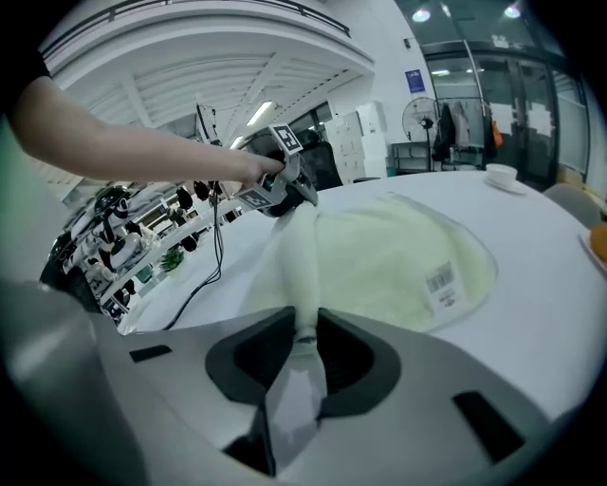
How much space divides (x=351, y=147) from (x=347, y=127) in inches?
17.12

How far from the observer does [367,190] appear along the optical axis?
399 mm

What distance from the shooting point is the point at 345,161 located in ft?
9.74

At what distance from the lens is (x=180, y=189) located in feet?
3.74

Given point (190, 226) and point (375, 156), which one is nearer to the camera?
point (190, 226)

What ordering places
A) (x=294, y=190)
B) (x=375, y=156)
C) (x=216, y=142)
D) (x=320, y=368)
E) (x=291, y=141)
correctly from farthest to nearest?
(x=375, y=156)
(x=216, y=142)
(x=294, y=190)
(x=291, y=141)
(x=320, y=368)

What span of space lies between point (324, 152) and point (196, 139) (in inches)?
51.98

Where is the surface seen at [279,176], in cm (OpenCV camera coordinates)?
(-4.5, -10.7, 22.4)

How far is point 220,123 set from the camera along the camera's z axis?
2597mm

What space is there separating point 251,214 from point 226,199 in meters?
1.15

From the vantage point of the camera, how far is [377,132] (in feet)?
7.11

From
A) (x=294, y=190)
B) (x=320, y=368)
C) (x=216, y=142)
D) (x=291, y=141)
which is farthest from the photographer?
(x=216, y=142)

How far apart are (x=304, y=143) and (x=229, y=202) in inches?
33.26

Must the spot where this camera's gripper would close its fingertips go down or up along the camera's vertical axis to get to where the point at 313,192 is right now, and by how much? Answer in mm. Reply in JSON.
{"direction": "up", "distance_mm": 158}

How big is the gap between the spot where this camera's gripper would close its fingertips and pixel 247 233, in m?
0.36

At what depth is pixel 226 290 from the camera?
21.7cm

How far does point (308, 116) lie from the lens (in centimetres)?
350.2

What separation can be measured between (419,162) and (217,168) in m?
3.31

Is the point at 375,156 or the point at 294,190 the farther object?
the point at 375,156

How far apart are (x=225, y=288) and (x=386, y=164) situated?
315.3cm

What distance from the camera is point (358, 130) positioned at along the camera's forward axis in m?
2.36

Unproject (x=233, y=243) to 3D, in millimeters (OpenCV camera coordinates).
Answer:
(-206, 8, 381)

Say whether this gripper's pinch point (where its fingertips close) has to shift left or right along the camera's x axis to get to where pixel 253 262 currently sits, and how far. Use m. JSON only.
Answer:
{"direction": "left", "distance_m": 0.094}

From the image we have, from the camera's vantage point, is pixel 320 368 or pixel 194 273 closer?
pixel 320 368

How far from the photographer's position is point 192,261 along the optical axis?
379mm

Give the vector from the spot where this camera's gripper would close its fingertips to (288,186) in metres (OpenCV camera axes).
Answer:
(-0.027, -0.159, 0.162)

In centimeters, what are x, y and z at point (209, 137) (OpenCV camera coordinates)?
(-70.3, -75.0, 78.1)
